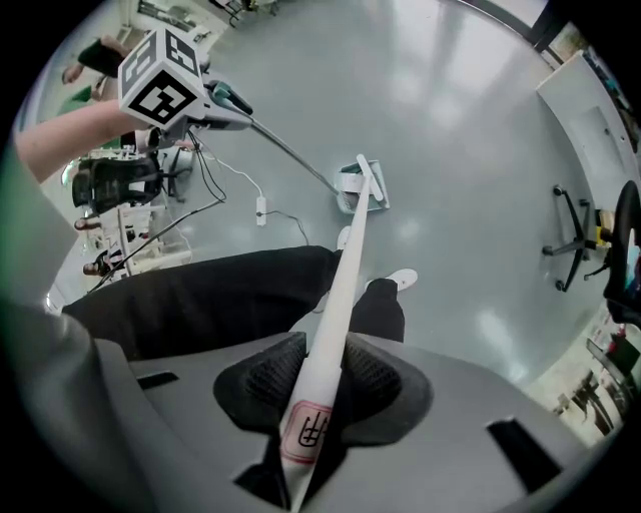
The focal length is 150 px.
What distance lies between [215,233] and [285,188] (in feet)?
2.751

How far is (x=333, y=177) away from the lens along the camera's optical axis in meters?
0.766

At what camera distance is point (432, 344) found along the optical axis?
30.50 inches

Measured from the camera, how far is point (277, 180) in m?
0.882

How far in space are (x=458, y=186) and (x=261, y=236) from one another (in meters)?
1.204

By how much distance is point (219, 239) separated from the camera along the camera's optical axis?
46.95 inches

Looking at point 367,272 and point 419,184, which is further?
point 367,272

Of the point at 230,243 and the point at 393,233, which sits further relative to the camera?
the point at 230,243

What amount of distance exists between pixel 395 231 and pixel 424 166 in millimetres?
360

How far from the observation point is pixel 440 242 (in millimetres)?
652

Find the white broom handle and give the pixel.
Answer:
[340, 290]

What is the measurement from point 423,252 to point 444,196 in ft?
0.986

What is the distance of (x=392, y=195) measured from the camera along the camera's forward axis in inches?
27.02

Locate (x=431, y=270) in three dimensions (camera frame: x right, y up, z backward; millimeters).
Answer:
(568, -70, -699)

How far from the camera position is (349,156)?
706mm

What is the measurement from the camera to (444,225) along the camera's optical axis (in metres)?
0.626

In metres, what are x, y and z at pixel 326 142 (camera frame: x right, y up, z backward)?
(0.014, 0.632, -0.723)

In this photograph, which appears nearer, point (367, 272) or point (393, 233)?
point (393, 233)
